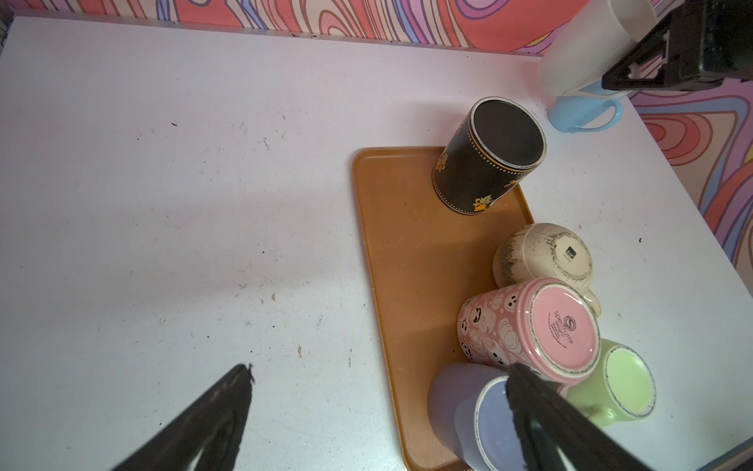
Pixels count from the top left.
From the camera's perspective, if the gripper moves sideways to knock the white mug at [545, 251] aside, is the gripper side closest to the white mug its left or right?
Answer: right
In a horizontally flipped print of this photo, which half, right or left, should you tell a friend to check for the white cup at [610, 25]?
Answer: left
